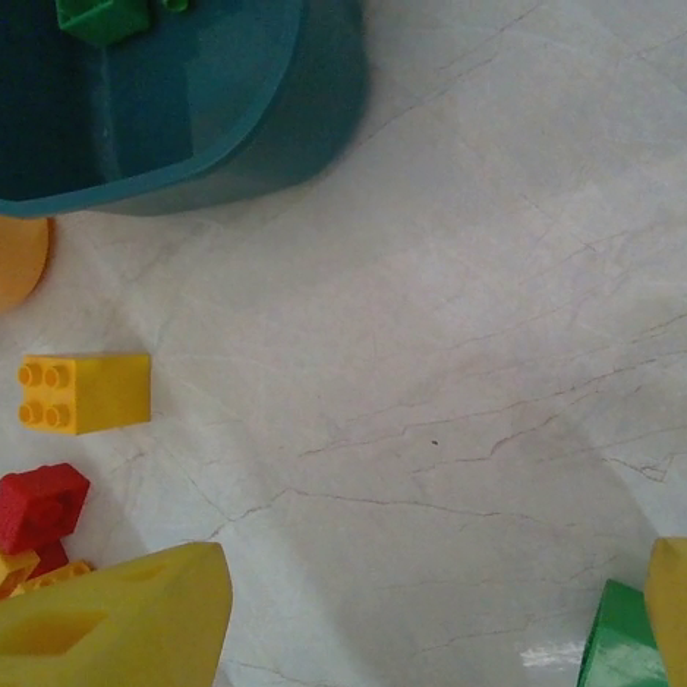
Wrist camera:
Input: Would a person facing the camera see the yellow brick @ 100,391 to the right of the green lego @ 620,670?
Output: yes
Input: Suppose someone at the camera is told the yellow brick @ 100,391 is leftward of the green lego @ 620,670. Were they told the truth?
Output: yes
